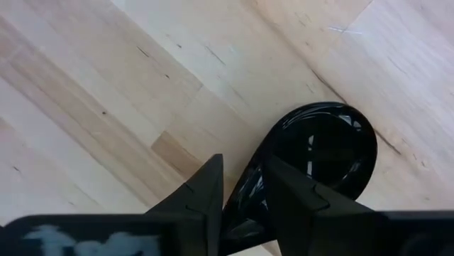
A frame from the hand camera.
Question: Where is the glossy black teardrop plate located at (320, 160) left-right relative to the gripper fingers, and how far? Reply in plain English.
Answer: Lining my fingers up with the glossy black teardrop plate located at (320, 160) takes a sideways move of 1.2 inches to the right.

